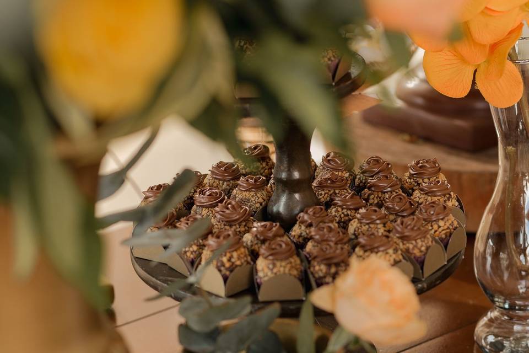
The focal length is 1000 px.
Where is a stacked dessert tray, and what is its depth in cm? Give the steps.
Position in the image: (316, 235)
Edges: (131, 249), (462, 215)
Size in the image = √((462 - 131)² + (249 - 215)²) = 333 px
Physical size ≈ 28.3 cm
Depth = focal length × physical size / size in the image = 1000 × 28.3 / 333 = 85.0 cm
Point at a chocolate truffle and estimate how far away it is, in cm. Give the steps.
Position in the image: (197, 243)
Edges: (192, 214), (194, 263)
Size in the image = √((194 - 192)² + (263 - 214)²) = 49 px
Physical size ≈ 4.2 cm
Depth = focal length × physical size / size in the image = 1000 × 4.2 / 49 = 85.7 cm
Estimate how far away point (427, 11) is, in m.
0.49
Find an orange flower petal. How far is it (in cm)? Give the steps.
Position in the image: (448, 72)
Edges: (424, 53), (469, 89)
Size in the image = √((469 - 424)² + (89 - 53)²) = 58 px
Physical size ≈ 4.5 cm
Depth = focal length × physical size / size in the image = 1000 × 4.5 / 58 = 77.6 cm
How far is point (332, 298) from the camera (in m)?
0.63
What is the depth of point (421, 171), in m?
0.95
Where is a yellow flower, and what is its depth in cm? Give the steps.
Position in the image: (374, 303)
Edges: (320, 287), (425, 326)
Size in the image = √((425 - 320)² + (326 - 287)²) = 112 px
Physical size ≈ 6.9 cm
Depth = focal length × physical size / size in the image = 1000 × 6.9 / 112 = 61.6 cm
